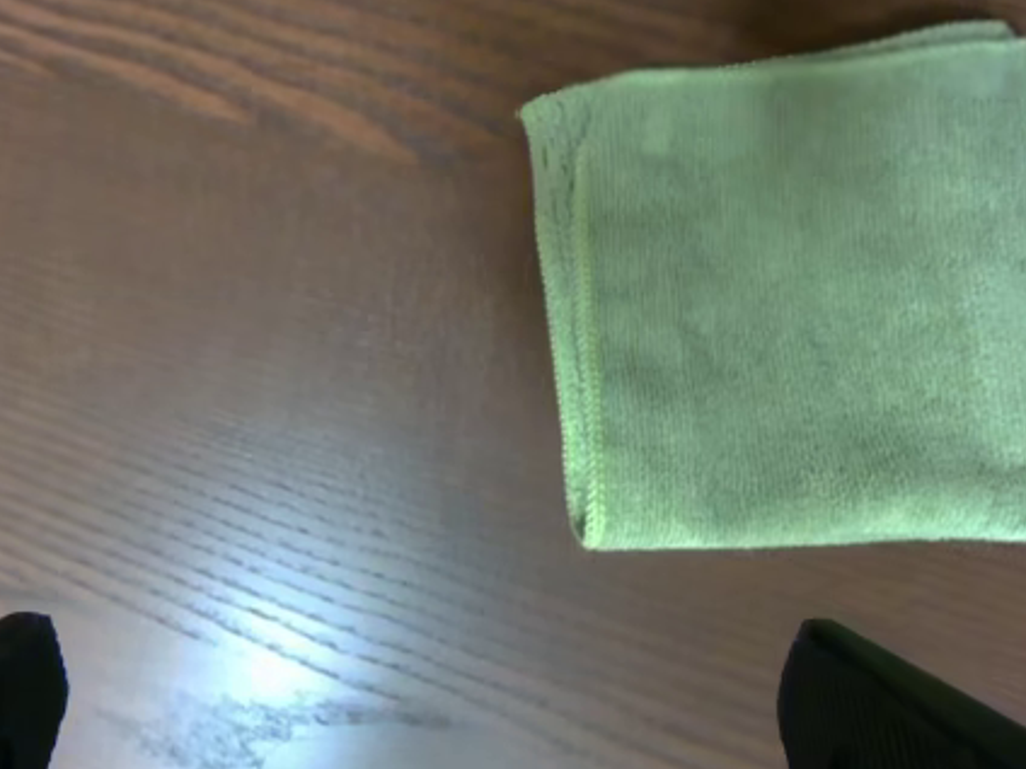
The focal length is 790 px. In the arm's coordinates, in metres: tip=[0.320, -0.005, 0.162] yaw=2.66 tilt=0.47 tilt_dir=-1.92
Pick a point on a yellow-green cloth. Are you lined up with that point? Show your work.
Yellow-green cloth: at (807, 235)
Spot straight below the gripper: (442, 485)
Error right in the image ≈ 0.111 m
Error up in the image ≈ 0.082 m
Image right, in the arm's axes = (cos(yaw), sin(yaw)) = (cos(2.66), sin(2.66)) = (-0.886, 0.463)
Image up, in the arm's axes = (-sin(yaw), cos(yaw)) = (-0.463, -0.886)
Move = error right × image right + error up × image up = 0.111 × (-0.886, 0.463) + 0.082 × (-0.463, -0.886) = (-0.136, -0.021) m
Goal = tip + move = (0.320, -0.005) + (-0.136, -0.021) = (0.184, -0.026) m
Length of the move = √((-0.136)² + (-0.021)²) = 0.138 m
Lined up (within 0.02 m)? 0.138 ≥ 0.02, so no
